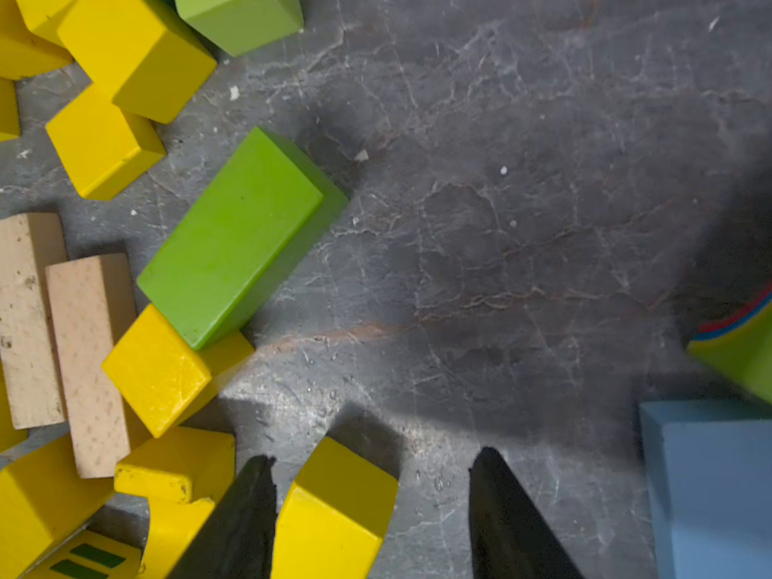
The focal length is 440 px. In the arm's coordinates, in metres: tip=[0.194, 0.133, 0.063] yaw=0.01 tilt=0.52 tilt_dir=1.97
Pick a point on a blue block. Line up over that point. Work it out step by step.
Blue block: at (725, 555)
Where the gripper would land: (404, 402)
Error right in the picture: about 0.090 m
Error up in the picture: about -0.028 m
Picture right, in the arm's axes = (cos(yaw), sin(yaw)) = (cos(0.01), sin(0.01)) = (1.000, 0.010)
Picture up, in the arm's axes = (-sin(yaw), cos(yaw)) = (-0.010, 1.000)
Move = error right * picture right + error up * picture up = 0.090 * (1.000, 0.010) + (-0.028) * (-0.010, 1.000) = (0.090, -0.027) m
New position = tip + move = (0.194, 0.133) + (0.090, -0.027) = (0.284, 0.106) m
Distance to move = sqrt(0.090^2 + (-0.027)^2) = 0.094 m
Lined up to begin with (within 0.02 m)? 0.094 >= 0.02, so no
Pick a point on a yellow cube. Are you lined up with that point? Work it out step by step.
Yellow cube: at (336, 511)
Where the gripper would land: (404, 402)
Error right in the picture: about -0.015 m
Error up in the picture: about -0.022 m
Picture right, in the arm's axes = (cos(yaw), sin(yaw)) = (cos(0.01), sin(0.01)) = (1.000, 0.010)
Picture up, in the arm's axes = (-sin(yaw), cos(yaw)) = (-0.010, 1.000)
Move = error right * picture right + error up * picture up = -0.015 * (1.000, 0.010) + (-0.022) * (-0.010, 1.000) = (-0.015, -0.022) m
New position = tip + move = (0.194, 0.133) + (-0.015, -0.022) = (0.179, 0.111) m
Distance to move = sqrt((-0.015)^2 + (-0.022)^2) = 0.027 m
Lined up (within 0.02 m)? 0.027 >= 0.02, so no
